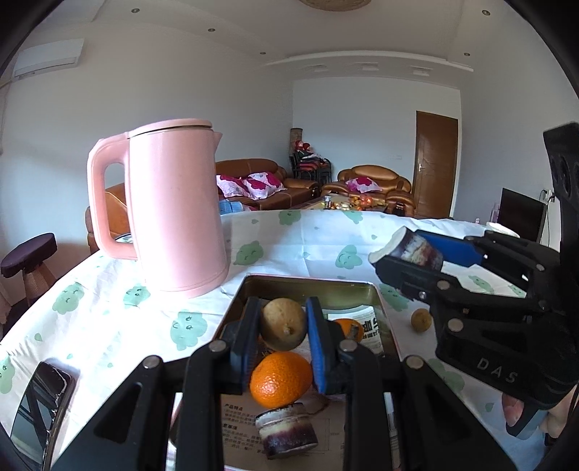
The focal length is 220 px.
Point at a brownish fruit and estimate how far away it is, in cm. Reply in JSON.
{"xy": [283, 323], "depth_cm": 10.1}
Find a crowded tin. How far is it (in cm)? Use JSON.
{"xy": [373, 290], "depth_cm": 22.8}
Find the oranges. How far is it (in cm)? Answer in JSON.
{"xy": [280, 379], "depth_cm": 12.7}
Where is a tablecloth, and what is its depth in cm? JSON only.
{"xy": [109, 308], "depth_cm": 23.1}
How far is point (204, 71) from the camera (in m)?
2.15
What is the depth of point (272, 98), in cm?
350.2
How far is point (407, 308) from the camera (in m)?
0.26
